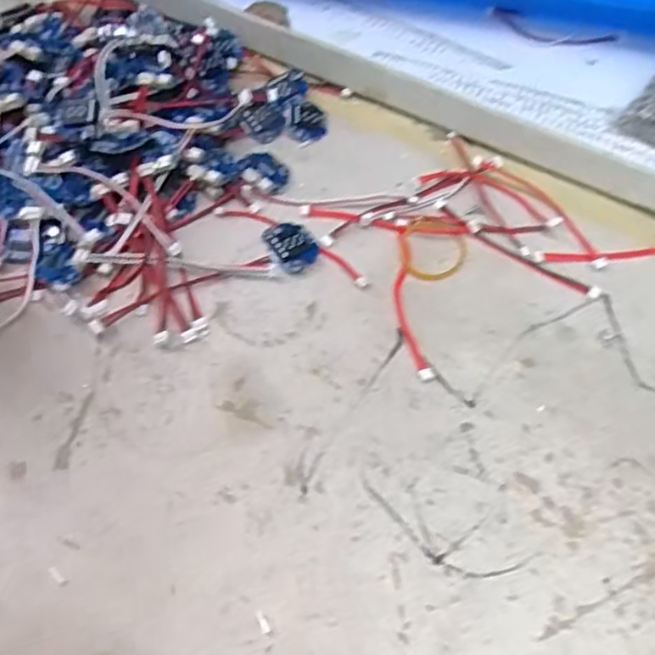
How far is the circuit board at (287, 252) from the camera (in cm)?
31.3
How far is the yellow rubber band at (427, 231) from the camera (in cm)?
31.6
